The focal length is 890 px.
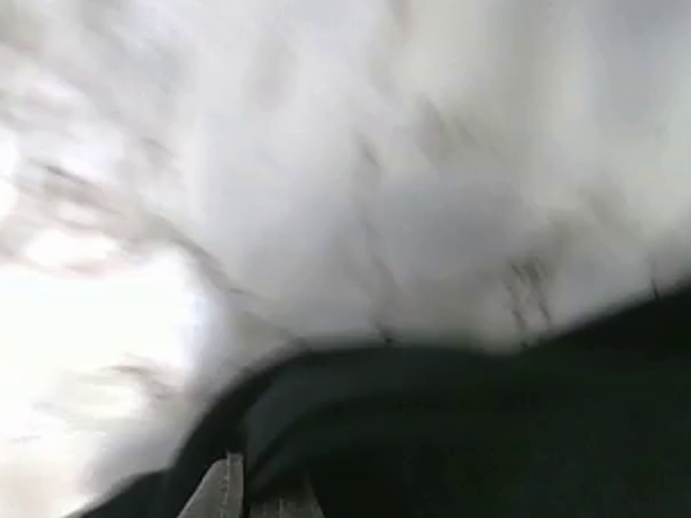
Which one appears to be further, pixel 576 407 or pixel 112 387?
pixel 112 387

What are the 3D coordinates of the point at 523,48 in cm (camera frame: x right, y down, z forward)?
(4.1, -4.7, 21.4)

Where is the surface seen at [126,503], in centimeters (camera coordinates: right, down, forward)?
(-5.6, 6.2, 21.9)

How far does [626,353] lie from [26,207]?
145mm

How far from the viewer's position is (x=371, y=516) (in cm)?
17.9

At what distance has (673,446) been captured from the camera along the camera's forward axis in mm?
186

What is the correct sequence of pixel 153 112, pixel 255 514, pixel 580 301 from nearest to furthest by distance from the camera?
pixel 255 514
pixel 153 112
pixel 580 301

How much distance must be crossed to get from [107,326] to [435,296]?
0.268 ft

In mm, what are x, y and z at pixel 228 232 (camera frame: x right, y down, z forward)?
(-28, -6, 216)

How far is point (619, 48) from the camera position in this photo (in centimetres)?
21.6

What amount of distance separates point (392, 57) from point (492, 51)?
0.023 meters

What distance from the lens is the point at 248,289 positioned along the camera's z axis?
8.64 inches

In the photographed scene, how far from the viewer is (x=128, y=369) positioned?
22.1 cm

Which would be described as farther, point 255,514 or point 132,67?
point 132,67

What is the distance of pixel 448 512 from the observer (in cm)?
18.1

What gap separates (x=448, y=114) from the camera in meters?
0.215

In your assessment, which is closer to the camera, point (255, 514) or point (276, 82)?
point (255, 514)

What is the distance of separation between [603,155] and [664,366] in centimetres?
5.6

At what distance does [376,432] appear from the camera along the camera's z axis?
0.179 m

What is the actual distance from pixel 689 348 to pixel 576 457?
0.048m

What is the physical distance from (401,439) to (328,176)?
0.068 m

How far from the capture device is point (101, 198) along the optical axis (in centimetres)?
21.1

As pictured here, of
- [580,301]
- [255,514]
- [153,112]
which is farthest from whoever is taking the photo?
[580,301]
